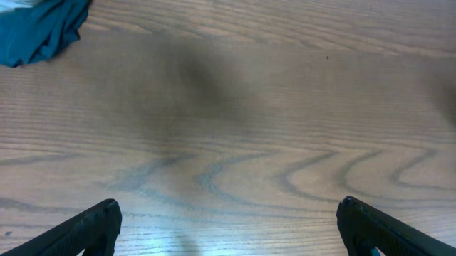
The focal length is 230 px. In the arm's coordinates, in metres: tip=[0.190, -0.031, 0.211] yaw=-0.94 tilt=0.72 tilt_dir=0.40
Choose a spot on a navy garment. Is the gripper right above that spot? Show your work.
Navy garment: pixel (38, 28)
Going straight down, the gripper lands at: (194, 192)
Gap right in the image ≈ -0.203 m
Gap up in the image ≈ 0.195 m
Image right, in the arm's axes = (cos(yaw), sin(yaw)) = (cos(-0.94), sin(-0.94)) = (0.590, -0.808)
Image up, in the arm's axes = (-sin(yaw), cos(yaw)) = (0.808, 0.590)
Move = gap right × image right + gap up × image up = -0.203 × (0.590, -0.808) + 0.195 × (0.808, 0.590) = (0.038, 0.279) m
New position = tip + move = (0.190, -0.031) + (0.038, 0.279) = (0.228, 0.248) m
Length of the move = √(0.038² + 0.279²) = 0.282 m
Lined up (within 0.02 m)? 0.282 ≥ 0.02, so no
